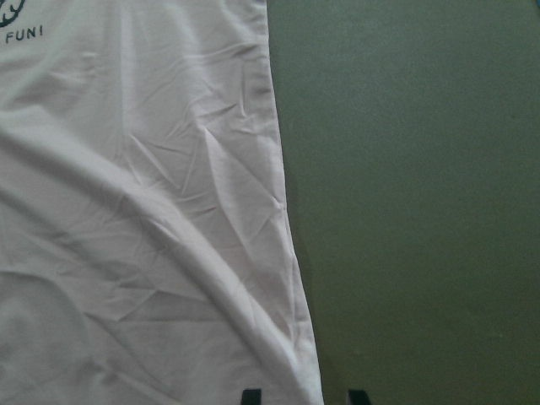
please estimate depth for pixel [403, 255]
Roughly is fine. ~0.22 meters
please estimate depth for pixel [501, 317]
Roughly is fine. ~0.21 meters
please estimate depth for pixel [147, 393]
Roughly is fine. ~0.23 meters
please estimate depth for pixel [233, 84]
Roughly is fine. ~0.27 meters
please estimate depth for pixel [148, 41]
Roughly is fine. ~0.29 meters
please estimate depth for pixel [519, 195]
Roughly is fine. ~0.22 meters
